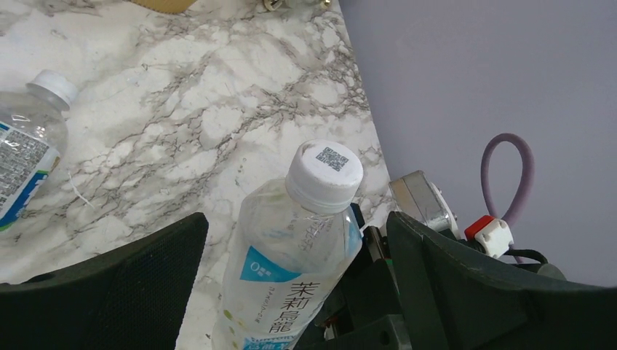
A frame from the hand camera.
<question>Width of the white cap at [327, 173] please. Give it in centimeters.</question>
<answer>approx. 2.8 centimeters</answer>
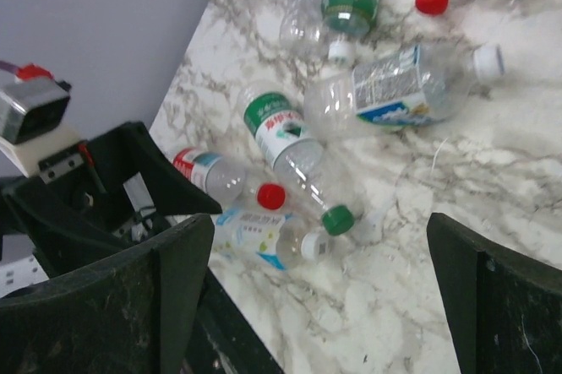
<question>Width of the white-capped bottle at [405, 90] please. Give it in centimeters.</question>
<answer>approx. 6.9 centimeters</answer>
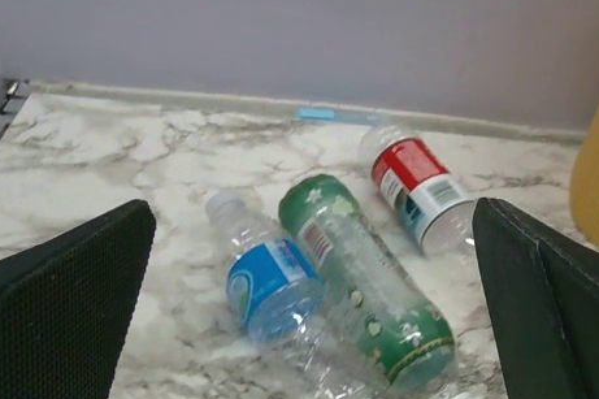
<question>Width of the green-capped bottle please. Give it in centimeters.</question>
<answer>approx. 5.7 centimeters</answer>
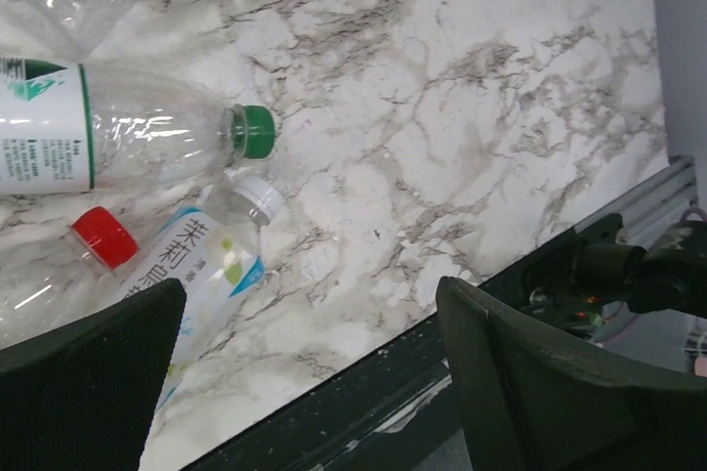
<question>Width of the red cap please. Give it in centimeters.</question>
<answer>approx. 1.9 centimeters</answer>
